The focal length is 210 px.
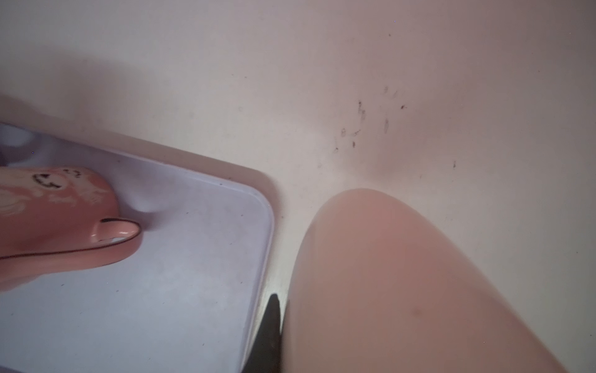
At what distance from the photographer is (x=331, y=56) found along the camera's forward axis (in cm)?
19.2

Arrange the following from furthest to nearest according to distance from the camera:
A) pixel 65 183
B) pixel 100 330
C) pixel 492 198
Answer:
pixel 100 330 → pixel 492 198 → pixel 65 183

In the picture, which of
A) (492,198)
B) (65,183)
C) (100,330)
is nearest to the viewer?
(65,183)

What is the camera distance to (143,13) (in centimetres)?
19.6

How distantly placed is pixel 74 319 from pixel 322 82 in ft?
1.151

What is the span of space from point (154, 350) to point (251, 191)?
198 millimetres

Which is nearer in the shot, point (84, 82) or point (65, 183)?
point (65, 183)

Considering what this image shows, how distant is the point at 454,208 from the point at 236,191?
21.2 centimetres

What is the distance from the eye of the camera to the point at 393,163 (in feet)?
0.652

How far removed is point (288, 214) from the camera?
207 mm

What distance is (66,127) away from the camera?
0.209m

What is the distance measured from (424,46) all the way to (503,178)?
137 millimetres

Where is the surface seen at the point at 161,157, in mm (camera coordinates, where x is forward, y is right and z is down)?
(207, -123, -27)

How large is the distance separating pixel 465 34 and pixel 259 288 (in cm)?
29.2

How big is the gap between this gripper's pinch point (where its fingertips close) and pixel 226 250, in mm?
131

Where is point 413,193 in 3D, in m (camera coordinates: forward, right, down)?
(0.201, 0.123, 0.006)

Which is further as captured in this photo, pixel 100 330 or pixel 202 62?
pixel 100 330

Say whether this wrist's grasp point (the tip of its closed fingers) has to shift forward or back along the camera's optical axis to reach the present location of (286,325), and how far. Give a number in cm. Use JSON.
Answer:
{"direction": "back", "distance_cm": 1.8}

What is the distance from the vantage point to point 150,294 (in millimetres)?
220

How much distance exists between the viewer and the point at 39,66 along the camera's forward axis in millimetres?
205

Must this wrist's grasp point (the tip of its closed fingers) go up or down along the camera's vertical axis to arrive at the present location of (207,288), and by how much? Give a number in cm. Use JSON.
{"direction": "down", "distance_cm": 4.9}

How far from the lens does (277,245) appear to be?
210 millimetres

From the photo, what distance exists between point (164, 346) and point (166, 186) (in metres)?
0.164

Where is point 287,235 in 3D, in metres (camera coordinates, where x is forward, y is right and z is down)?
(0.209, 0.002, 0.046)

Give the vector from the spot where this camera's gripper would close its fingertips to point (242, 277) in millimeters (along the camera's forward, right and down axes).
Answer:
(118, -43, 37)

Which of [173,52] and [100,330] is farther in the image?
[100,330]

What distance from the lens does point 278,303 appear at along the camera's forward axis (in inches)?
3.71
